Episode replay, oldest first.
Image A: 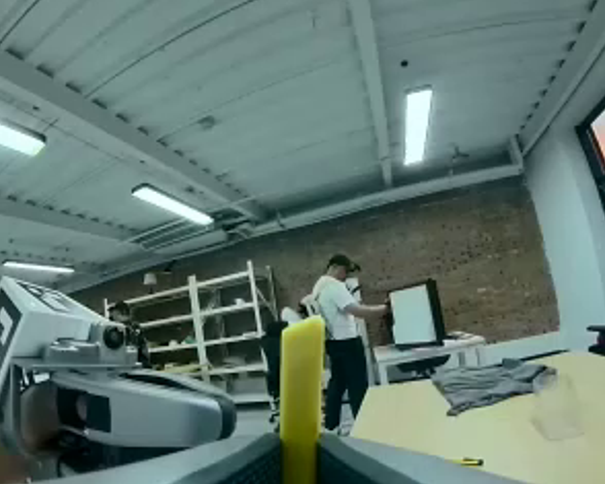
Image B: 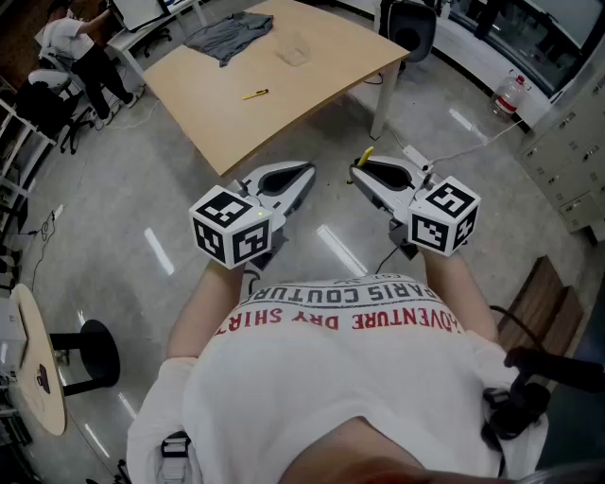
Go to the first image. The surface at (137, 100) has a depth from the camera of 2.2 m.
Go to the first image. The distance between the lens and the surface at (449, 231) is 4.2 m.
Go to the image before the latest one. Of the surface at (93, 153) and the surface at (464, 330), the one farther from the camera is the surface at (464, 330).
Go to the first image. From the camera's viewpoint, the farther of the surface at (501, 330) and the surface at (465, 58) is the surface at (501, 330).
